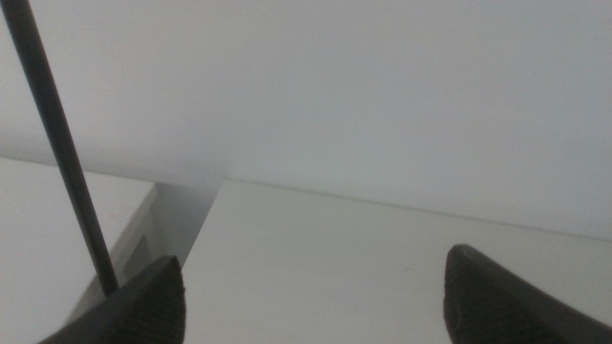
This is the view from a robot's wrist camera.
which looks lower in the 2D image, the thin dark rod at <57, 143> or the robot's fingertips The robot's fingertips are lower in the 2D image.
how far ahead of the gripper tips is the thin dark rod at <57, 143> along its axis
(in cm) Roughly 26.2 cm ahead of the tips.
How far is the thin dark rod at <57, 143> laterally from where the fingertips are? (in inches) Should be 8.6 in left.
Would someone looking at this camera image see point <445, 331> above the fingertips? No.
